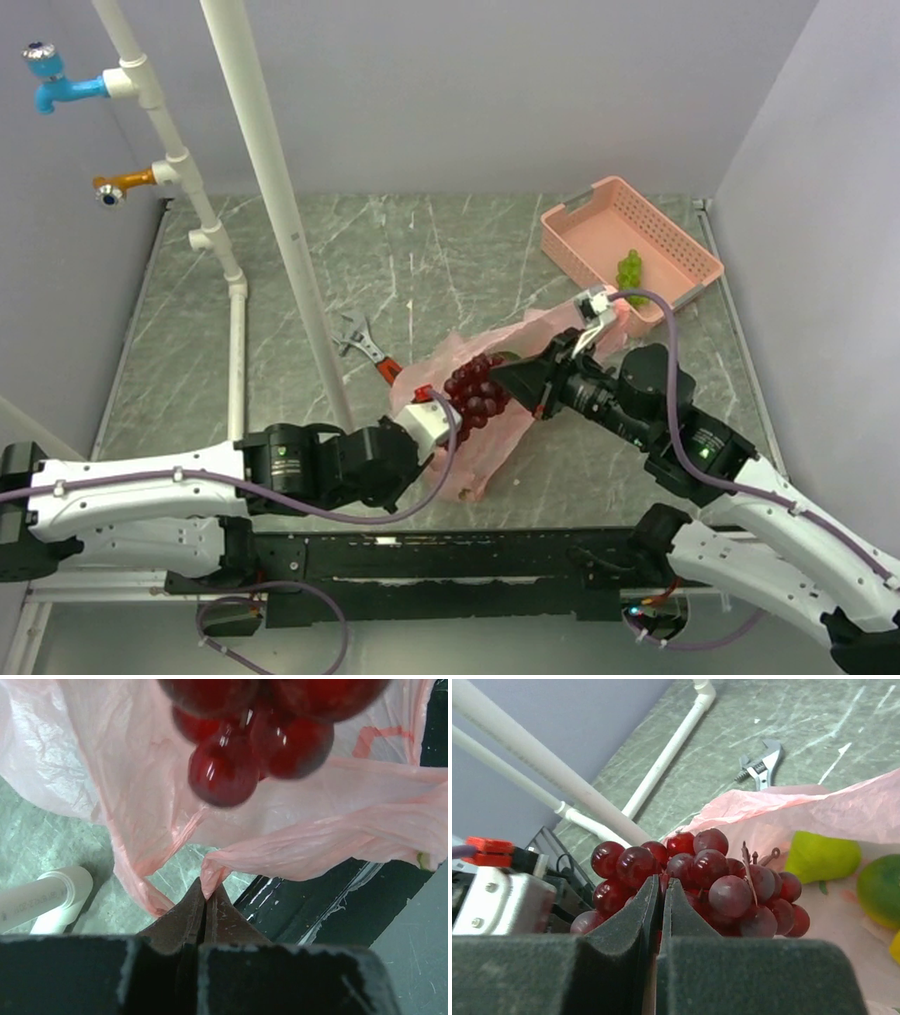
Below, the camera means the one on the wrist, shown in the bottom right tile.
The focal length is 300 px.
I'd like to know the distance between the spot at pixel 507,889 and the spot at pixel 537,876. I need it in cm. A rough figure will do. 2 cm
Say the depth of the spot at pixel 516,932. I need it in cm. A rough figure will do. 16 cm
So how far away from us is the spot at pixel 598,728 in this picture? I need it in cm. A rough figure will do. 75 cm
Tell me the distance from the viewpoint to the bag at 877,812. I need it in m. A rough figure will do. 0.23 m
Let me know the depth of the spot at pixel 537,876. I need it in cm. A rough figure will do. 18 cm
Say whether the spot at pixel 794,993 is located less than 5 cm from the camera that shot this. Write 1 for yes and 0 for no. 1
